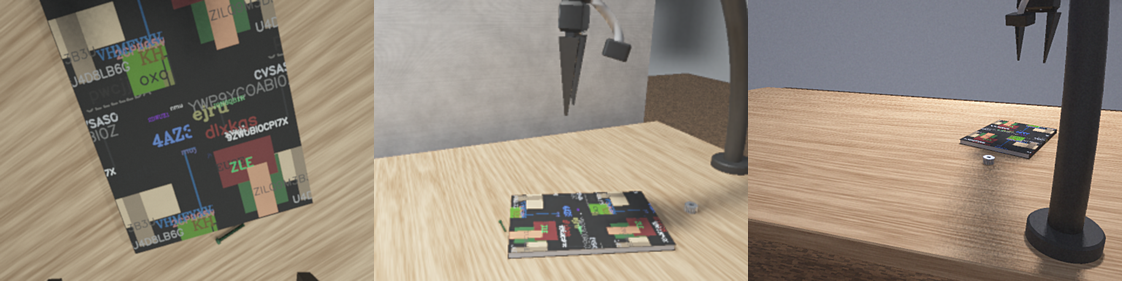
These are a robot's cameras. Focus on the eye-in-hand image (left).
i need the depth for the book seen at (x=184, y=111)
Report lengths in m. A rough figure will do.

0.26

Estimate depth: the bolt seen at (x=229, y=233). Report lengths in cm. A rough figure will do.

30

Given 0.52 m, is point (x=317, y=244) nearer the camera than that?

yes

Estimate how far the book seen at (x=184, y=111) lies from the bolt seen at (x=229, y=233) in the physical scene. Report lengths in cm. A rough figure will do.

12

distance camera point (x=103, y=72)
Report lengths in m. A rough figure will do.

0.25

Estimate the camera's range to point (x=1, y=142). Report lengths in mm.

268

